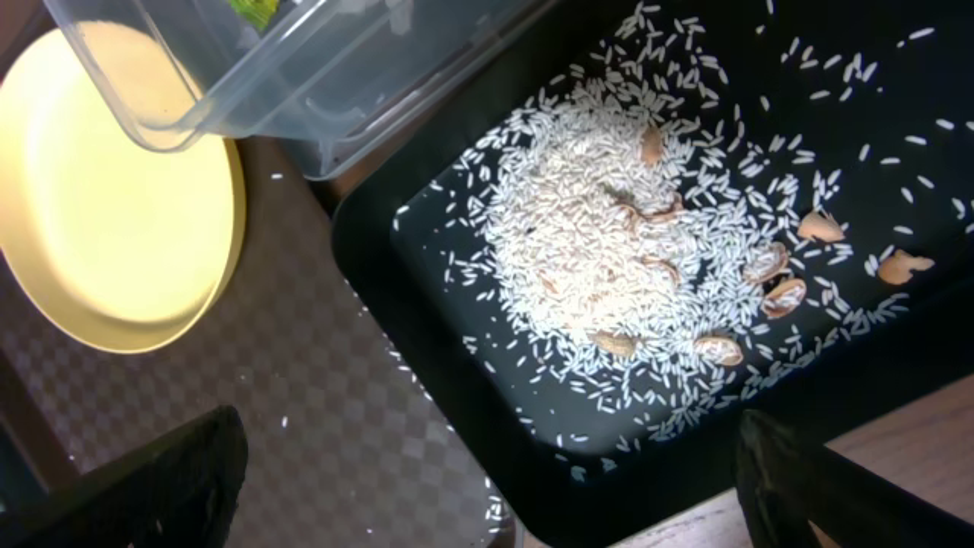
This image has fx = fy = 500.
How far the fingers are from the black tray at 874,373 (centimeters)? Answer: 17.6 cm.
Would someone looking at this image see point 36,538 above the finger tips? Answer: No.
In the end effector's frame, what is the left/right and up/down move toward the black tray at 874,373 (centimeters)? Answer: Right: 14.9 cm; down: 4.2 cm.
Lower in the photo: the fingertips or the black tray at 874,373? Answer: The fingertips.
